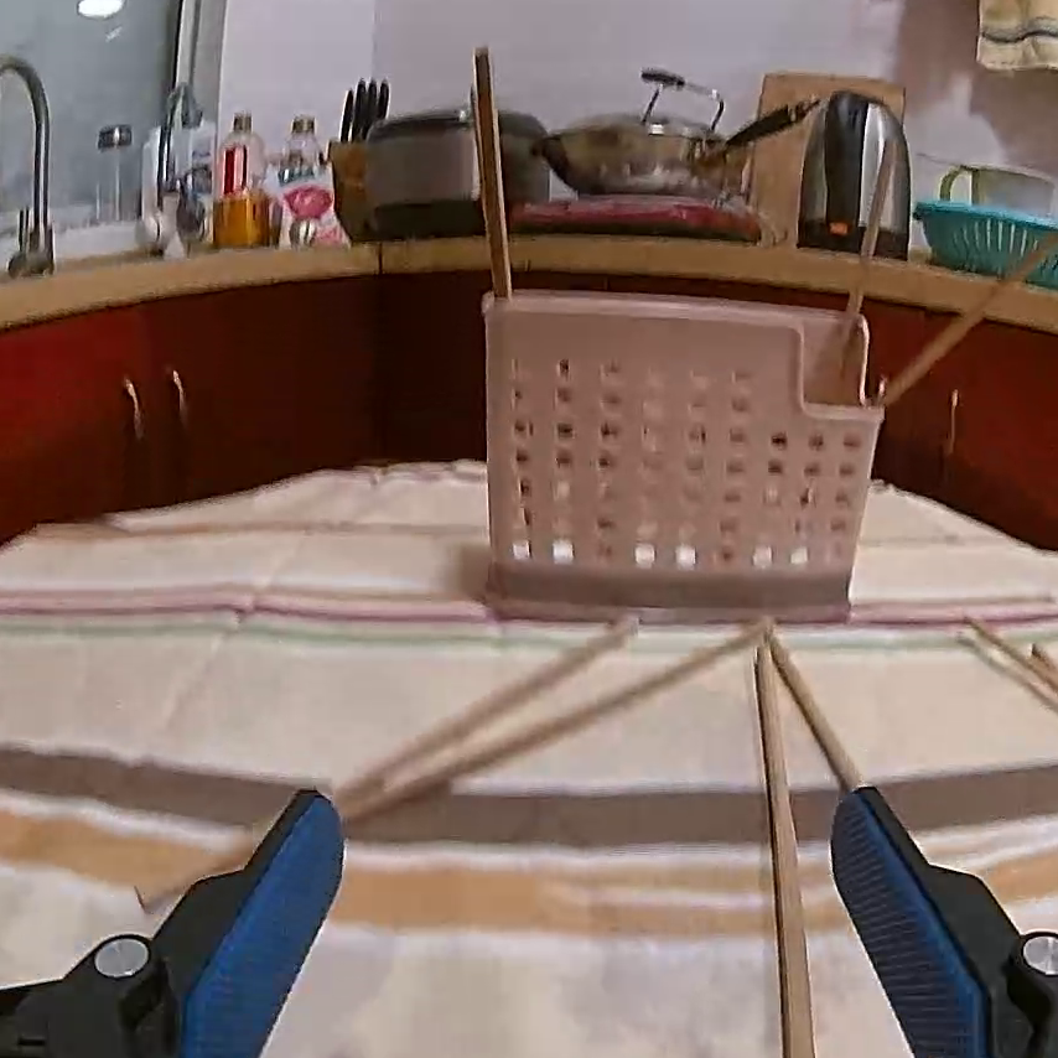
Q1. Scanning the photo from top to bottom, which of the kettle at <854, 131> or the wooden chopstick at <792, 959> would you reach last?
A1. the wooden chopstick

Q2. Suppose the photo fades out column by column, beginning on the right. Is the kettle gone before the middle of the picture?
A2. yes

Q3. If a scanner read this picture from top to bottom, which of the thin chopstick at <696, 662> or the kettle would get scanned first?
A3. the kettle

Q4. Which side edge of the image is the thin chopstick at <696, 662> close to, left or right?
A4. right

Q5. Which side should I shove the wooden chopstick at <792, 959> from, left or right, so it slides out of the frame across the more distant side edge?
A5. right

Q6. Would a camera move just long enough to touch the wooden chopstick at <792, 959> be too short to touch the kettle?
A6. yes

